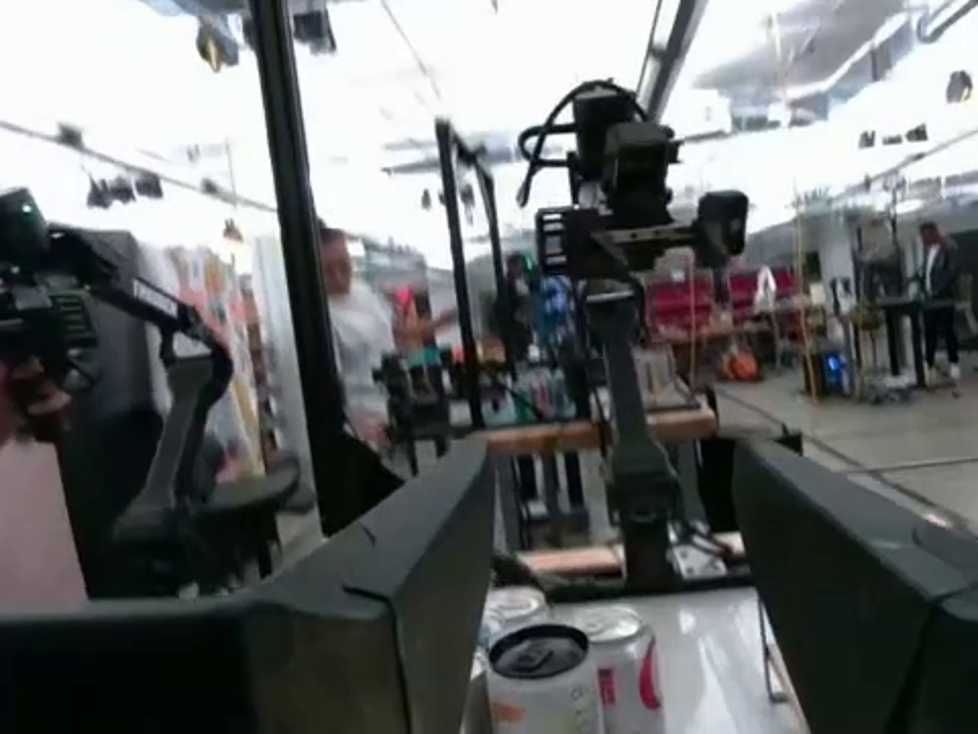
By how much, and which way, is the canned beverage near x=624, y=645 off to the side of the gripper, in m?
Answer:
right: 0.035 m
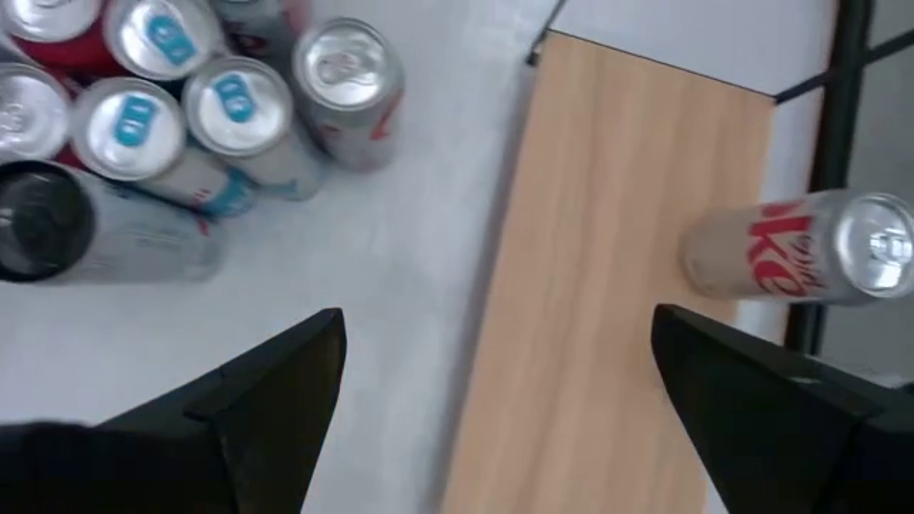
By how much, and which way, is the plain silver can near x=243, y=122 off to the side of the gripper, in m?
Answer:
left: 0.120 m
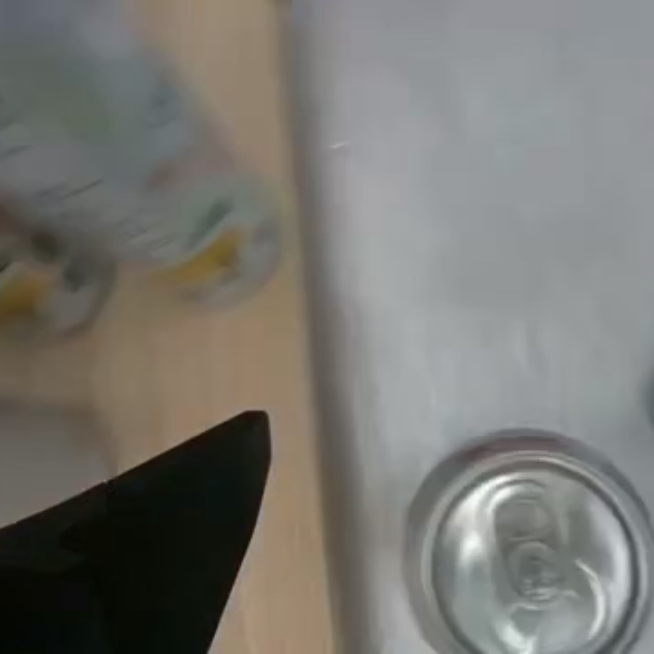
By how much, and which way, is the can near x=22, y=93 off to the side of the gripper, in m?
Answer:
left: 0.084 m
